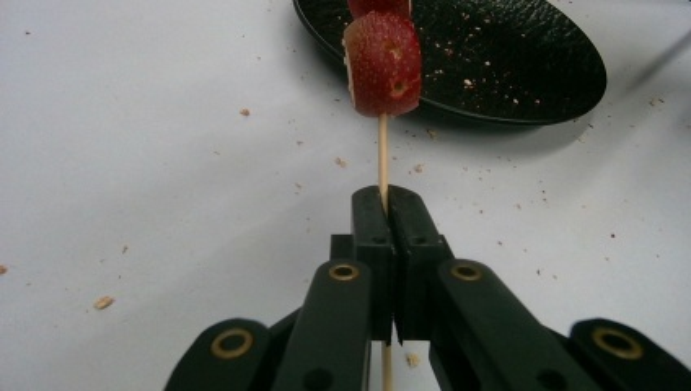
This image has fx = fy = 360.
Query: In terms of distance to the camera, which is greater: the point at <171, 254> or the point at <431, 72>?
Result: the point at <431, 72>
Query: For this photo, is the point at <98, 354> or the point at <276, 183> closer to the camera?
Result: the point at <98, 354>
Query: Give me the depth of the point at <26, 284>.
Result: 4.4 inches
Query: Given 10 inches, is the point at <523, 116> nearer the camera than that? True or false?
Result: true
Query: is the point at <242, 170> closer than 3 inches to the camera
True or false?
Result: false
